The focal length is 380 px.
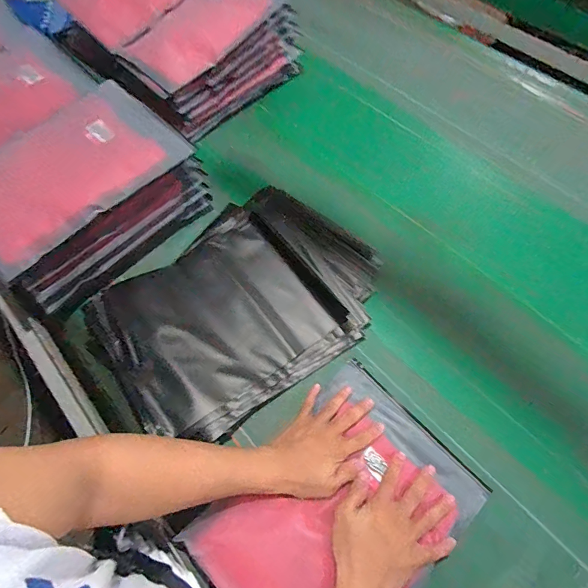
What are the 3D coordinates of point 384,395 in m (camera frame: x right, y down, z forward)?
(0.137, 0.154, 0.569)

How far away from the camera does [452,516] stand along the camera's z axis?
487 mm

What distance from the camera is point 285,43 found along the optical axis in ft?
2.913

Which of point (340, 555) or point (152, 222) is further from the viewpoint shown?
point (152, 222)

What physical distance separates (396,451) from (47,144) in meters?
0.728

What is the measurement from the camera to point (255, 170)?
0.995 metres

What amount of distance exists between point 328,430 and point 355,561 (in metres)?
0.152

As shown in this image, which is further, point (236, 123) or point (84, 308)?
point (236, 123)

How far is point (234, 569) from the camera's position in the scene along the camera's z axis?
441mm

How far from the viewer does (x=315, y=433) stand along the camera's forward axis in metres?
0.524

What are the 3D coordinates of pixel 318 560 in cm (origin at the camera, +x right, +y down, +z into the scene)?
(2.9, 31.7, 44.7)

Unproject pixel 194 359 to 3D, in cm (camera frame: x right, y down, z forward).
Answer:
(-15.5, 10.2, 58.6)

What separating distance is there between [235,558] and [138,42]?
44.37 inches

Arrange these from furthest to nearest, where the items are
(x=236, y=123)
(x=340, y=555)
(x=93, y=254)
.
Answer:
(x=236, y=123), (x=93, y=254), (x=340, y=555)

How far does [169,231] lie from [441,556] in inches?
25.86

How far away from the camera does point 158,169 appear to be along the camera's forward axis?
0.617m

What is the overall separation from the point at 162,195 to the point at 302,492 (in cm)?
51.4

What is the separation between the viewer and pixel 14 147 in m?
0.606

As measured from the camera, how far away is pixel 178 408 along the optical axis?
536mm

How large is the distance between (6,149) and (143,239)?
251 millimetres

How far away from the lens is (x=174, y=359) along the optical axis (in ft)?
1.915

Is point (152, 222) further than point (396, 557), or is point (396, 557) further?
point (152, 222)

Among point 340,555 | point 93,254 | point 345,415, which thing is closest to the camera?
point 340,555
